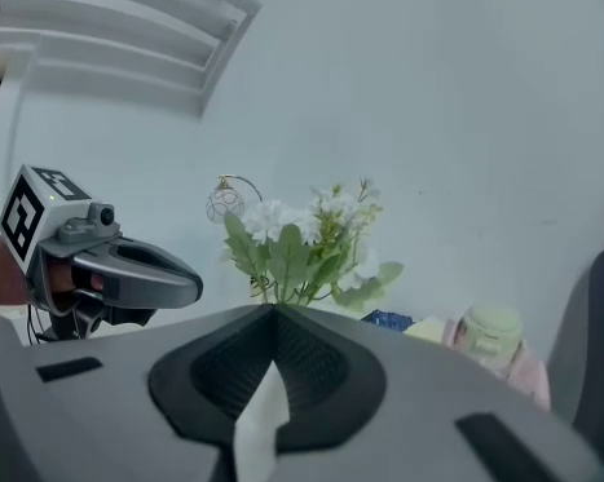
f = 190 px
Who's closer to the camera, pixel column 105, row 115 or pixel column 133, row 272? Tell me briefly.
Pixel column 133, row 272 is closer.

So which is further, pixel column 248, row 30 or pixel column 428, row 239? Tell me briefly.
I'd go with pixel column 248, row 30.

Does the gap between the lens and pixel column 254, row 367 exceed 5 cm? True or false?
true

Pixel column 432, row 100 — depth, in cm? Round it. Tell me briefly.
Depth: 33 cm.

Depth to pixel column 261, row 114, please. Use cm. Round it. Tell me briefly.
About 61 cm from the camera.

Estimate the real-world distance between pixel column 105, row 115 and pixel column 428, row 239. Use cm. Round it. Tell me briefly.
128 cm

what is distance between pixel column 254, row 367 and pixel column 133, row 272
Use cm. Round it. Tell me briefly.
approx 11 cm

